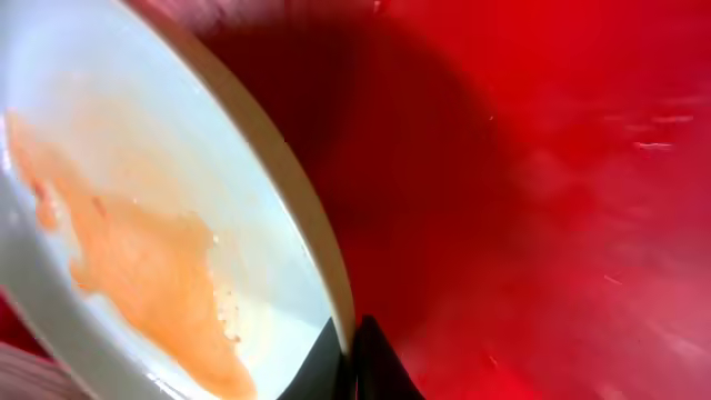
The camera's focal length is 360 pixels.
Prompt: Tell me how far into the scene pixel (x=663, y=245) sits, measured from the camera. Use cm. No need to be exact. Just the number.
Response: 8

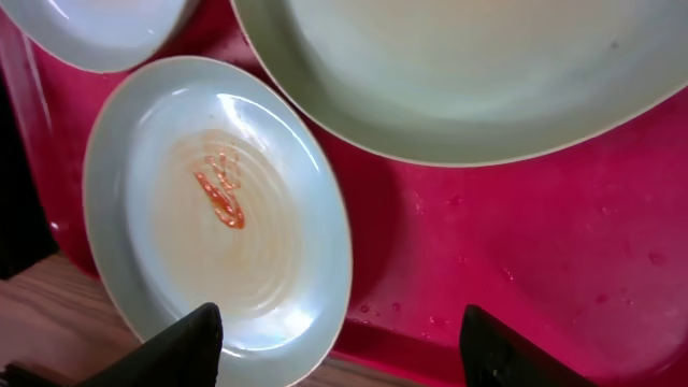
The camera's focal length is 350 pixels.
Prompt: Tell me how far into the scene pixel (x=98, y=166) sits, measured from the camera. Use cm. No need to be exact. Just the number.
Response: 21

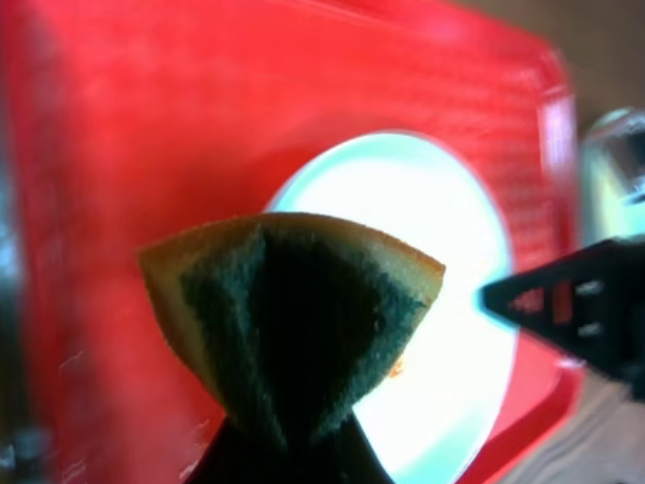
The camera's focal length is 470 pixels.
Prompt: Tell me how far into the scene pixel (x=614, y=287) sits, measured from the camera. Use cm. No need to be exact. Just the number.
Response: 22

